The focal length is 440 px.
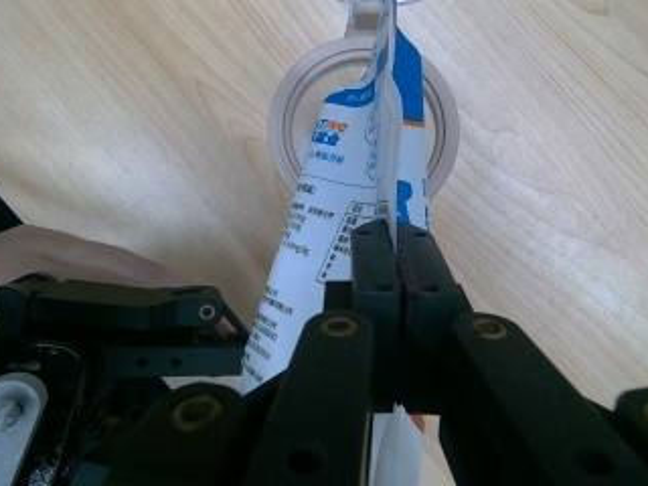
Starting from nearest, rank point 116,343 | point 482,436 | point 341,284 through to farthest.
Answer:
1. point 482,436
2. point 341,284
3. point 116,343

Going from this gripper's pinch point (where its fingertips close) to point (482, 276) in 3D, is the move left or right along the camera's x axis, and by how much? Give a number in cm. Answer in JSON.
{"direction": "right", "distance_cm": 8.3}

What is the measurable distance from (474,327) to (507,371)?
1.2 centimetres

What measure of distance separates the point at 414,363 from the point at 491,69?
244mm

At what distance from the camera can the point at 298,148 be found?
18.5 centimetres

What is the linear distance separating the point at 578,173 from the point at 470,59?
98 millimetres

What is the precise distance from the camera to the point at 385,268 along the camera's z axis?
8.9 cm

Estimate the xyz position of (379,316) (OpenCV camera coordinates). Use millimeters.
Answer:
(10, 14, 81)

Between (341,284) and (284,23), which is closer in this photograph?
(341,284)

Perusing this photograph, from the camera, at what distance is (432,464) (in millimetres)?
270

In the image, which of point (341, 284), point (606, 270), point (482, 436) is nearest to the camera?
point (482, 436)

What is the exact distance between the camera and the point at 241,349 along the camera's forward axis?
0.450 ft

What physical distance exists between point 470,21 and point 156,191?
0.730 ft

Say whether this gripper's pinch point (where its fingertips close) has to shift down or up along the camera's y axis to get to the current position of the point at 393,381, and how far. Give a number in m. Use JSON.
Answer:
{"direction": "down", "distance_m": 0.020}

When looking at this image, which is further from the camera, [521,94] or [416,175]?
[521,94]

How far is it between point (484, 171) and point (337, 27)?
129 mm

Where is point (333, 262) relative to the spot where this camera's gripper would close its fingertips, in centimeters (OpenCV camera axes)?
(-1.3, -0.1, 2.0)

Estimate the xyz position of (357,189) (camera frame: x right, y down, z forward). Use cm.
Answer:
(1.0, -1.6, 13.5)

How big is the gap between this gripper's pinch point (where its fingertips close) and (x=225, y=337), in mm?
62

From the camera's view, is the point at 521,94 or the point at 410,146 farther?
the point at 521,94

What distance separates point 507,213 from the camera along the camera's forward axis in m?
0.27

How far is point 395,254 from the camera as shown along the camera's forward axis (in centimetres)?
9.6

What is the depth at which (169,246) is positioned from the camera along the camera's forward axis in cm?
27.9

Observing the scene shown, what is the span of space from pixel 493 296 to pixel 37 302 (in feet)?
0.78

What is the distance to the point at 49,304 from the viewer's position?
112 mm

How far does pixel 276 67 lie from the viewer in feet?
0.90

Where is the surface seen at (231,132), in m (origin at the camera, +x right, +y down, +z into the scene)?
(-0.057, -0.069, 0.277)
